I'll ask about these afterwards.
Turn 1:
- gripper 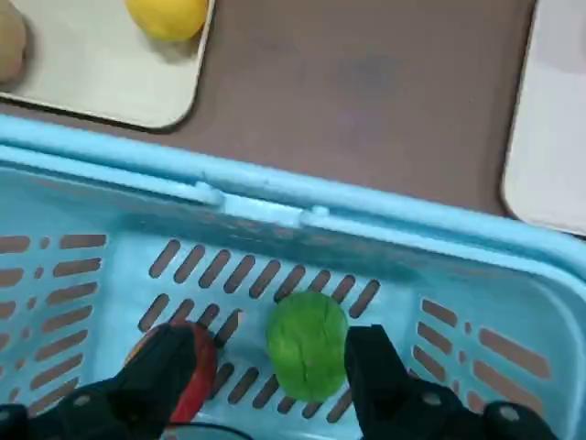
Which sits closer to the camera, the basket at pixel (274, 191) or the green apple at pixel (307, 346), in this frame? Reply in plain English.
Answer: Between the basket at pixel (274, 191) and the green apple at pixel (307, 346), the one closer to the camera is the basket.
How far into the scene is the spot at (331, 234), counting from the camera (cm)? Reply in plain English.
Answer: From the look of it, the spot at (331, 234) is 14.6 cm from the camera.
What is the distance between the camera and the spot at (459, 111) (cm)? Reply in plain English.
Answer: The camera's distance to the spot at (459, 111) comes out to 30.8 cm.
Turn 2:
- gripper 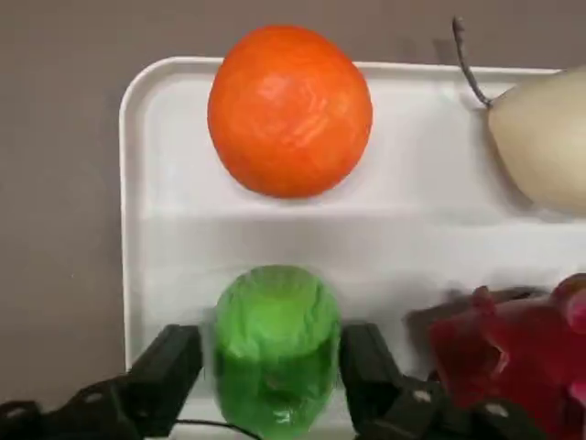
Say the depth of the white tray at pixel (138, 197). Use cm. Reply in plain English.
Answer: Along the camera's viewing axis, the white tray at pixel (138, 197) is 19.7 cm out.
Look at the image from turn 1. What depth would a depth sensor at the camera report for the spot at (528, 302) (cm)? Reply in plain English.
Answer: The spot at (528, 302) is at a depth of 16.6 cm.
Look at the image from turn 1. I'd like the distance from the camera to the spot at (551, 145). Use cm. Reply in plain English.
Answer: From where the picture was taken, the spot at (551, 145) is about 30.7 cm away.
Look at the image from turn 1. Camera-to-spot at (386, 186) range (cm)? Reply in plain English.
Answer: In camera coordinates, the spot at (386, 186) has a depth of 30.7 cm.
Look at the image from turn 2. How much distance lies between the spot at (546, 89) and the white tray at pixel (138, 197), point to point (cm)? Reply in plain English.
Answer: Measured in 3D, the distance from the spot at (546, 89) to the white tray at pixel (138, 197) is 21.7 cm.
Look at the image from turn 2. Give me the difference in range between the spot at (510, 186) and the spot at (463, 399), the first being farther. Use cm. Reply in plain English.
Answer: The difference in camera distance, the spot at (510, 186) minus the spot at (463, 399), is 5.1 cm.
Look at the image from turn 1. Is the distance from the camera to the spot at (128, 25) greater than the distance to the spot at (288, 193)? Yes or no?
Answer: yes
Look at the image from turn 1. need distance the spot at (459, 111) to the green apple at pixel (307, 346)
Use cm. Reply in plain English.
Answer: The spot at (459, 111) and the green apple at pixel (307, 346) are 23.6 cm apart.
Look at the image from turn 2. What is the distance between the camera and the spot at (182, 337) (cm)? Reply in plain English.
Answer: From the lens, the spot at (182, 337) is about 12.8 cm away.
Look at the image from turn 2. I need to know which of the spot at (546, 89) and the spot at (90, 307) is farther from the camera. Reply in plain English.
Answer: As for the spot at (546, 89) and the spot at (90, 307), the farther away is the spot at (90, 307).
